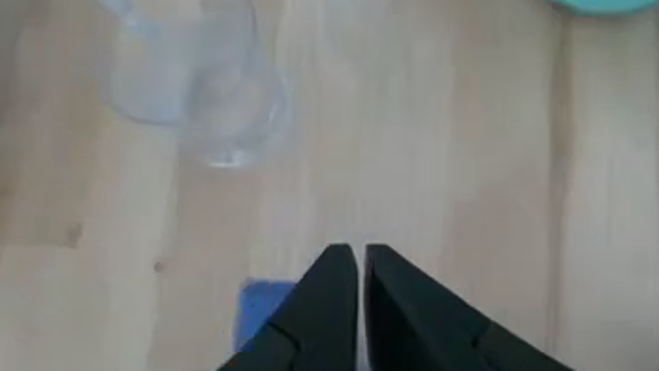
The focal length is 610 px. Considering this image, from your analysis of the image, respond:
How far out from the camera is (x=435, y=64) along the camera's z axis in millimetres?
308

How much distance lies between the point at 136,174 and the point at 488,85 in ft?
0.612

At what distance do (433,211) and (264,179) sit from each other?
0.085 m

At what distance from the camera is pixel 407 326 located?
0.077 m

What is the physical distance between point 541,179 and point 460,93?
5.7cm

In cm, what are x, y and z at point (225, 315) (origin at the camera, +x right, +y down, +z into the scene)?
(-5.1, 6.3, 29.7)

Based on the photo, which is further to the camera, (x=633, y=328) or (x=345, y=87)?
(x=345, y=87)

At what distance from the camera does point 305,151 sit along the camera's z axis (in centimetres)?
30.9

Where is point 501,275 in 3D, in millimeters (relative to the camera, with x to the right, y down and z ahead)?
(78, 41, 283)

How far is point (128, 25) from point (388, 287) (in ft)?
0.981

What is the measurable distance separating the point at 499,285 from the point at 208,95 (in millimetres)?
175

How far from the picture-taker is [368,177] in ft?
0.989

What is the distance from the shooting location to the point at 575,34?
302 mm

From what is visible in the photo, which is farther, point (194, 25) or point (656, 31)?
point (194, 25)

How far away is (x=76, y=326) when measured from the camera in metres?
0.306

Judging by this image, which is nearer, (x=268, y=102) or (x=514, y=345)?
(x=514, y=345)

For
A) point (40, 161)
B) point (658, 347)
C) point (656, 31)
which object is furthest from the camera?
point (40, 161)

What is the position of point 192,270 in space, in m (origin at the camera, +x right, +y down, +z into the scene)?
(-0.069, 0.042, 0.304)

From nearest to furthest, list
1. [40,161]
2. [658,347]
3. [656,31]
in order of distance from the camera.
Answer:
[658,347] → [656,31] → [40,161]

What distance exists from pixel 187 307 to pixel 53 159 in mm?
114

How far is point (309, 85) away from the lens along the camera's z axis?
1.036ft

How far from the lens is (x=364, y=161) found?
0.304m

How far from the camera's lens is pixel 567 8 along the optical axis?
12.02 inches
